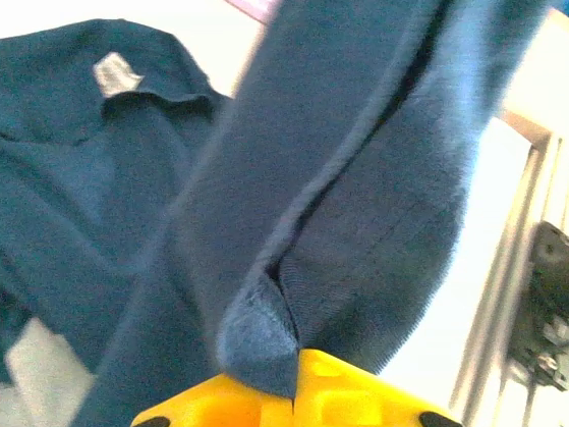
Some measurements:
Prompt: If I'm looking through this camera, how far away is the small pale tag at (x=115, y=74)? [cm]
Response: 37.0 centimeters.

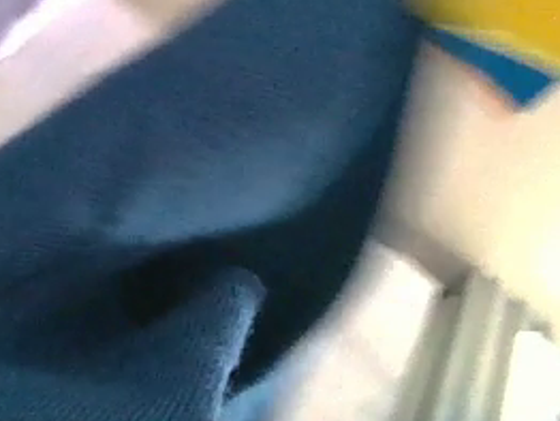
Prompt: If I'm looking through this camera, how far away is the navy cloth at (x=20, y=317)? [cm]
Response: 9.2 centimeters.

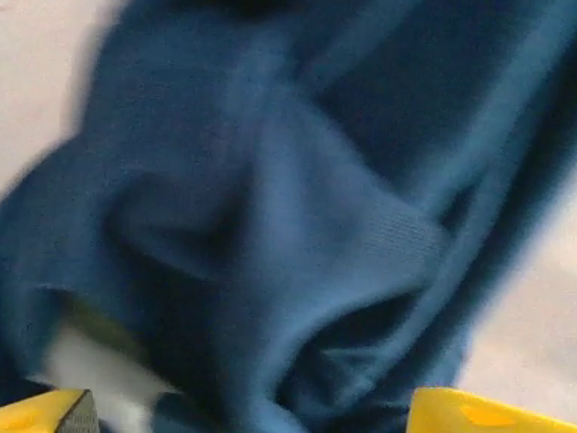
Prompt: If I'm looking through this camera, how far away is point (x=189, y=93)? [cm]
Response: 11.0 centimeters.

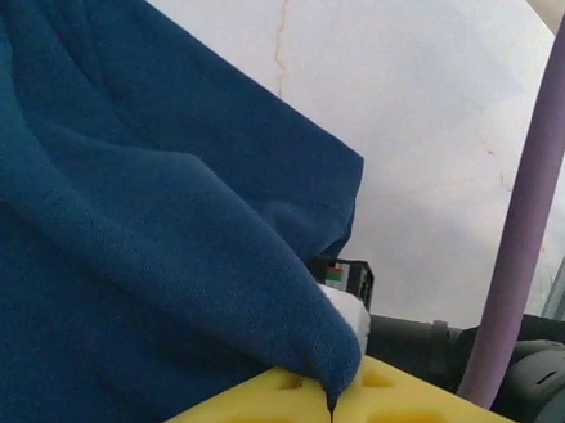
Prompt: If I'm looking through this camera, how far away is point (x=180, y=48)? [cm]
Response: 30.0 centimeters.

